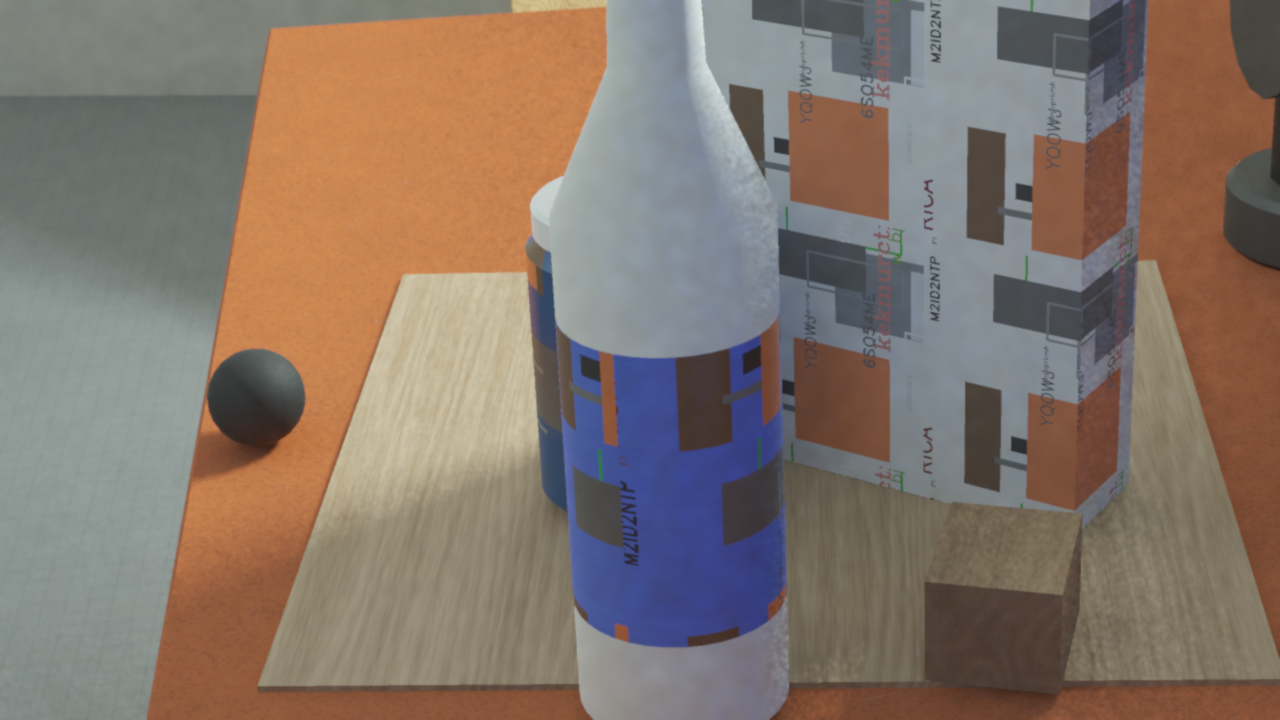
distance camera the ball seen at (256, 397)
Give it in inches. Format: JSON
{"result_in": 43.5}

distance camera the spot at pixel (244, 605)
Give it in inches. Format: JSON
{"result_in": 39.7}

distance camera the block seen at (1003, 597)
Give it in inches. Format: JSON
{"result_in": 35.8}

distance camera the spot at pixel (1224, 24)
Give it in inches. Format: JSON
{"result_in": 62.8}

